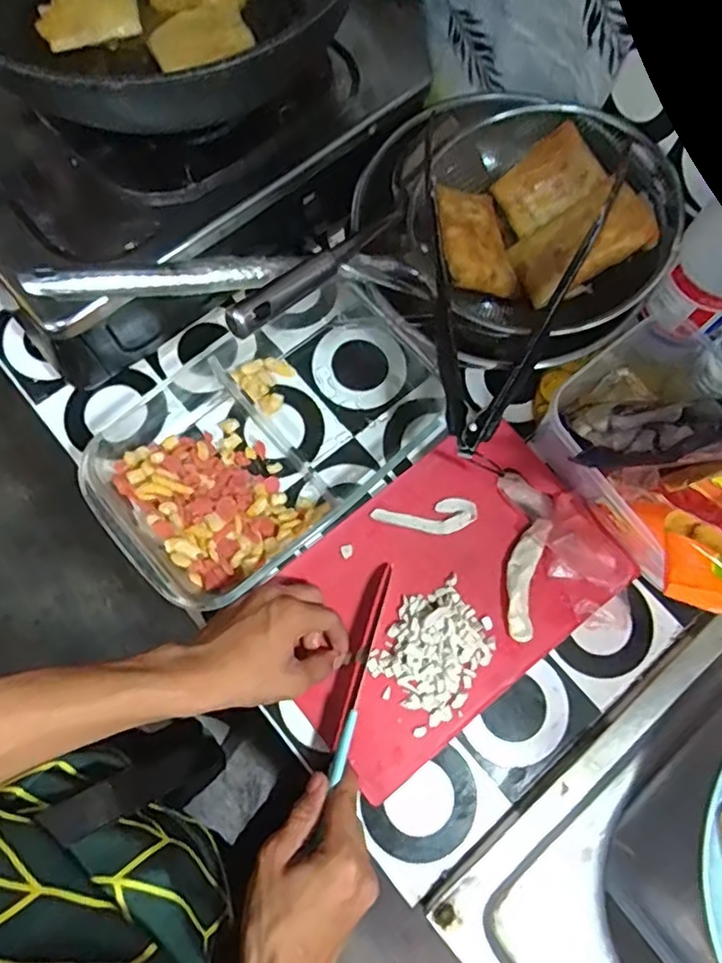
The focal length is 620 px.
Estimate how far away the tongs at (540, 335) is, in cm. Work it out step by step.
Edges: (630, 144), (460, 451)
Physical size ≈ 26.2 cm
Apparent size = √((630 − 460)² + (451 − 144)²) = 351 px
Distance from the camera = focal length × physical size ÷ apparent size = 620 × 26.2 ÷ 351 = 46.3 cm
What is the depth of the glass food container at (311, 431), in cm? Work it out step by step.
Edges: (124, 555), (403, 331)
Physical size ≈ 29.9 cm
Apparent size = √((403 − 124)² + (555 − 331)²) = 358 px
Distance from the camera = focal length × physical size ÷ apparent size = 620 × 29.9 ÷ 358 = 51.8 cm
